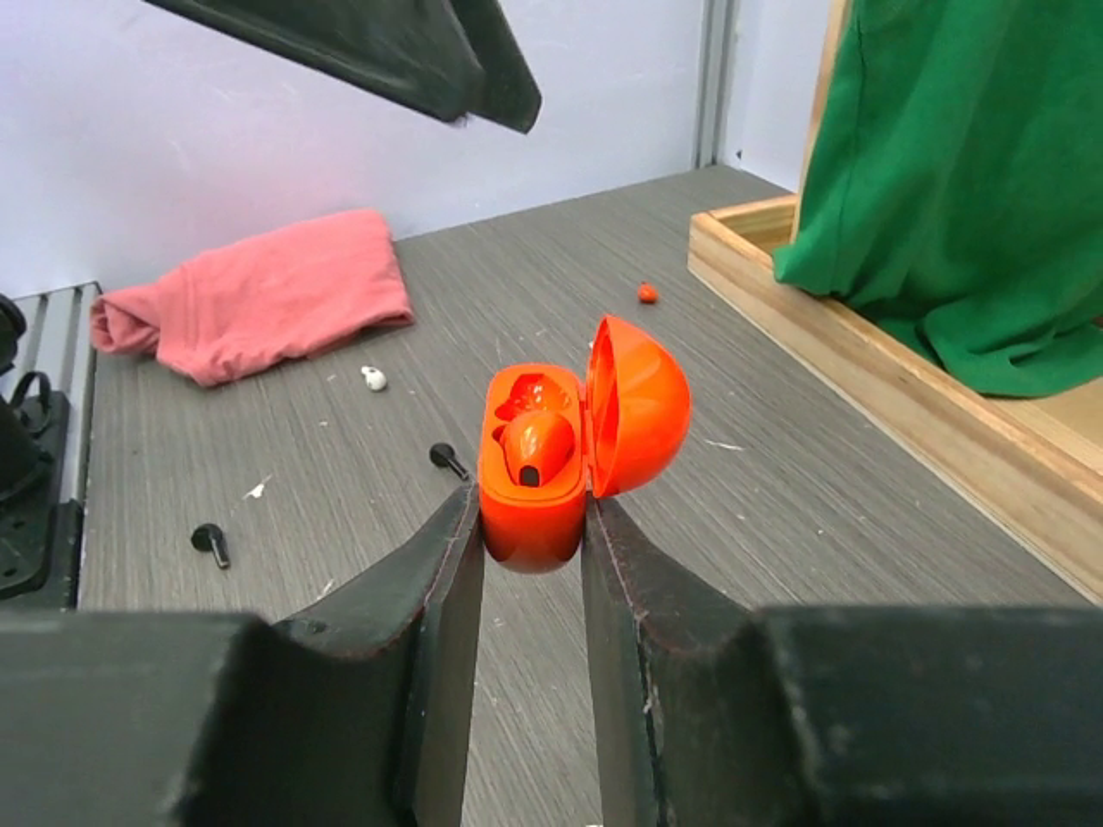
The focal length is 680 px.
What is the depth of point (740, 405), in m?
0.456
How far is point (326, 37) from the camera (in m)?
0.140
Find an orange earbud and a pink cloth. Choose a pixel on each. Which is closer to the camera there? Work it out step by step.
Orange earbud: at (538, 440), depth ≈ 12.5 cm
Pink cloth: at (266, 300), depth ≈ 55.1 cm
Compare the depths: 12.5 < 55.1
Answer: orange earbud
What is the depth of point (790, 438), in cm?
42.7
